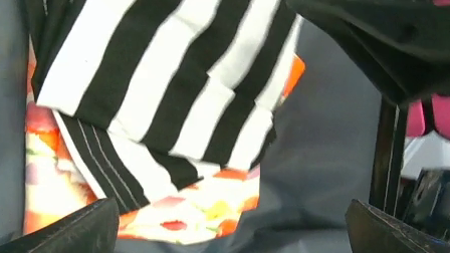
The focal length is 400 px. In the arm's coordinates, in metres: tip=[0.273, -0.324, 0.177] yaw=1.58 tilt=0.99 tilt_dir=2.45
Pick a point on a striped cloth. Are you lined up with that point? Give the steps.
Striped cloth: pixel (165, 28)
Where the gripper would land, going straight down: (105, 169)
Offset right in the image ~ 0.031 m
Offset up in the image ~ 0.078 m
Image right, in the arm's axes = (cos(yaw), sin(yaw)) = (cos(1.58), sin(1.58)) = (-0.009, 1.000)
Image up, in the arm's axes = (-sin(yaw), cos(yaw)) = (-1.000, -0.009)
Move = offset right * image right + offset up * image up = 0.031 * (-0.009, 1.000) + 0.078 * (-1.000, -0.009) = (-0.078, 0.030) m
Target = tip + move = (0.273, -0.324) + (-0.078, 0.030) = (0.195, -0.294) m
Length of the move = sqrt((-0.078)**2 + 0.030**2) = 0.084 m
Lined up (within 0.02 m)? 0.084 >= 0.02, so no
